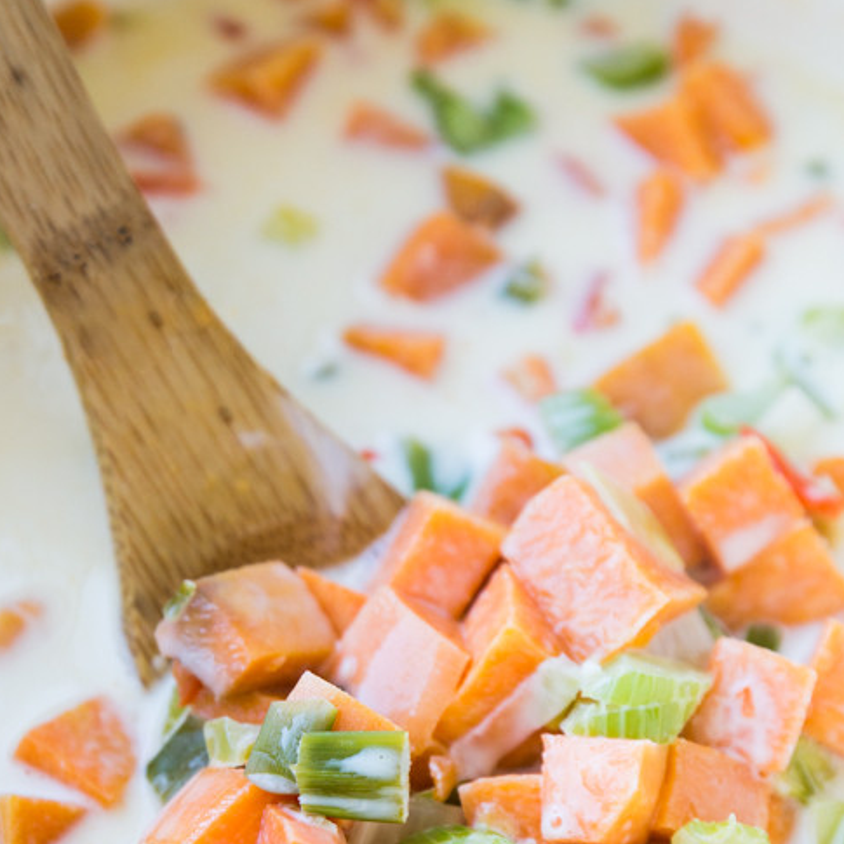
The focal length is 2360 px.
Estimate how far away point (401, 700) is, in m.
0.255
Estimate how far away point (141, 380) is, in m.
0.271
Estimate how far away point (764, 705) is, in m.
0.258
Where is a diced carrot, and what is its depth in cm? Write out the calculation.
Location: (592, 573)
Edges: (522, 510), (658, 629)
Span in the image = √((658 - 522)² + (629 - 510)²) = 181 px
True span ≈ 2.0 cm
Depth = focal length × true span / span in the image = 2360 × 2.0 / 181 = 26.1 cm
